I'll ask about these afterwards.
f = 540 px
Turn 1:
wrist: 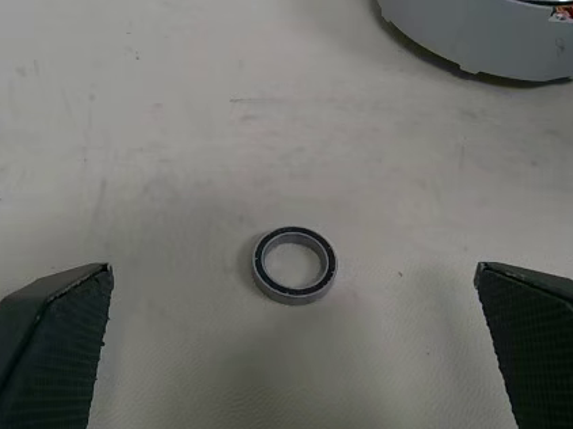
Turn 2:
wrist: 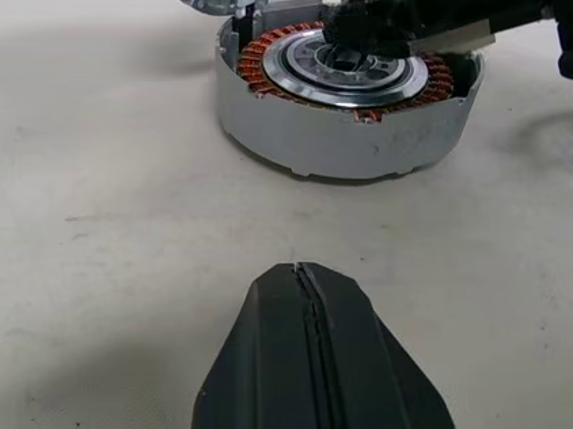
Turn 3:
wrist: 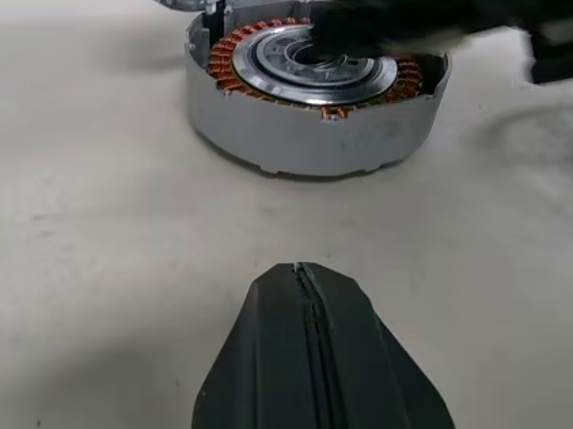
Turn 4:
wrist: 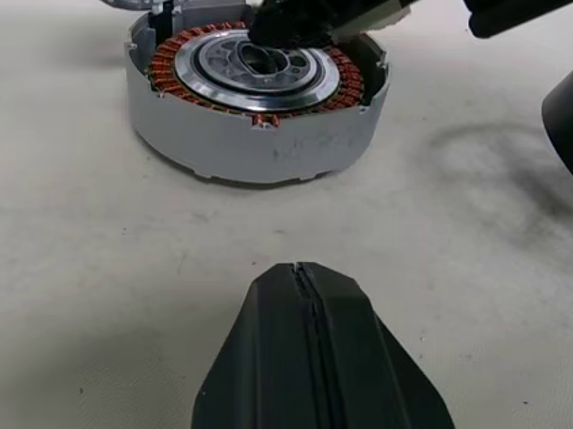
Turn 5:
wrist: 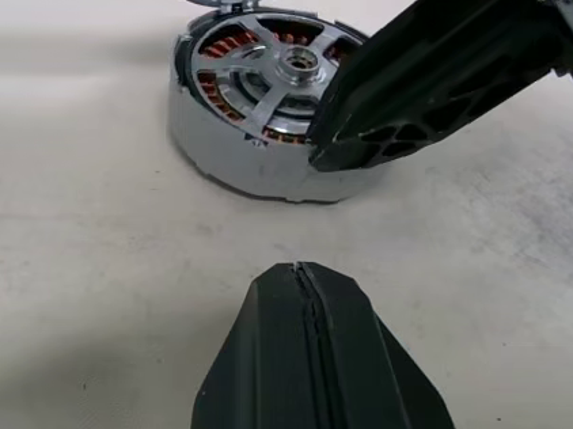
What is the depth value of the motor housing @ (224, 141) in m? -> ~0.179m.
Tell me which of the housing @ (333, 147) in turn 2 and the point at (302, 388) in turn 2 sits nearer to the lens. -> The point at (302, 388) in turn 2.
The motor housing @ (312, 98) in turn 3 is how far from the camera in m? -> ~0.177m.
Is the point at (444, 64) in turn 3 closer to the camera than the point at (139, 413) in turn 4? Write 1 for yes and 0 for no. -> 0
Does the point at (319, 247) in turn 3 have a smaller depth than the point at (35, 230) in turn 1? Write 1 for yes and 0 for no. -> 0
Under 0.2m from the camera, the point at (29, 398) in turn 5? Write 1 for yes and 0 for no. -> 1
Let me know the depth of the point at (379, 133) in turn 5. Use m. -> ~0.165m.
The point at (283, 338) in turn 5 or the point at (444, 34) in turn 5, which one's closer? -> The point at (283, 338) in turn 5.
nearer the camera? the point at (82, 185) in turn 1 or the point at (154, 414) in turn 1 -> The point at (154, 414) in turn 1.
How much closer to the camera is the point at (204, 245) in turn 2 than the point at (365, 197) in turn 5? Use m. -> 0.043m.
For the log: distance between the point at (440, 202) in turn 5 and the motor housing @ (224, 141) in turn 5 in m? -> ~0.084m.
